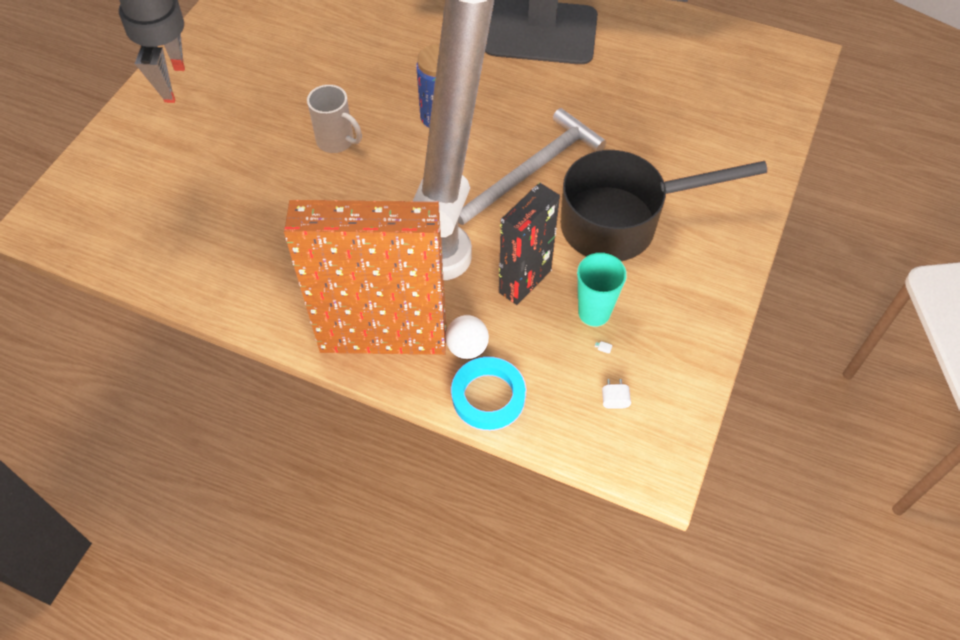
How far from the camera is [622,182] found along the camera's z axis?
1.612 metres

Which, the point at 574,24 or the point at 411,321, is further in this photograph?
the point at 574,24

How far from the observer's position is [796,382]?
2440 millimetres

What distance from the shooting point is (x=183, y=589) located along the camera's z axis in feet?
7.049

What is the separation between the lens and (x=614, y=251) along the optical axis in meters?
1.520

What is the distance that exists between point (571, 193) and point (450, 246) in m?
0.257

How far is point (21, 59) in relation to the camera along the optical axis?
309.8 cm

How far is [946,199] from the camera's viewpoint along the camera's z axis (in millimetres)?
2773

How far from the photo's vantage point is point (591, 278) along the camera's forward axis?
57.48 inches

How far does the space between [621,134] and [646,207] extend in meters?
0.179

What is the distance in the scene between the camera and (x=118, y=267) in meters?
1.543

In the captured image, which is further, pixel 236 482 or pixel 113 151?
pixel 236 482

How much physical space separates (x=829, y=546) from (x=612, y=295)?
46.65 inches

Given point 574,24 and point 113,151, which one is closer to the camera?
point 113,151

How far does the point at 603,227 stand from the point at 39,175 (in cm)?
208.4

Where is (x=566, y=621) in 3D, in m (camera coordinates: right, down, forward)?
(0.199, 0.693, 2.109)

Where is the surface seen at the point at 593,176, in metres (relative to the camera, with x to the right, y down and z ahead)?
(0.198, -0.251, 1.602)

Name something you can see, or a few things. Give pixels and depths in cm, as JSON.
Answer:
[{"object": "cup", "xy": [599, 279], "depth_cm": 146.3}, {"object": "box", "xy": [527, 242], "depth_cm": 137.6}]
